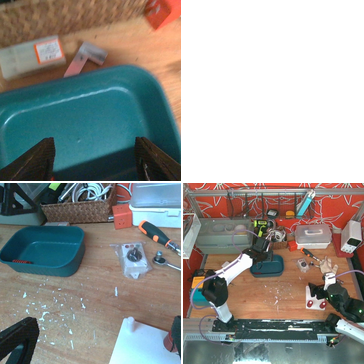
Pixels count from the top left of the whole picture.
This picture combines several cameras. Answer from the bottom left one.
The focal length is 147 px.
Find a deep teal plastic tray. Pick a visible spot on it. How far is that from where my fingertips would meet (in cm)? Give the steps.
Where the fingertips would meet: at (104, 323), depth ≈ 9.6 cm
Deep teal plastic tray: at (42, 250), depth ≈ 49.9 cm
Forward = object depth - fingertip depth = 49.9 - 9.6 = 40.3 cm
Right of the fingertips ≈ -21.0 cm
Down from the fingertips ≈ -10.7 cm
Total distance = √(forward² + right² + down²) = √(40.3² + (-21.0)² + (-10.7)²) = 46.7 cm
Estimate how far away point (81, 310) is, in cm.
35.6
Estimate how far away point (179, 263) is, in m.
0.399
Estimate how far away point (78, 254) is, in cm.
40.4
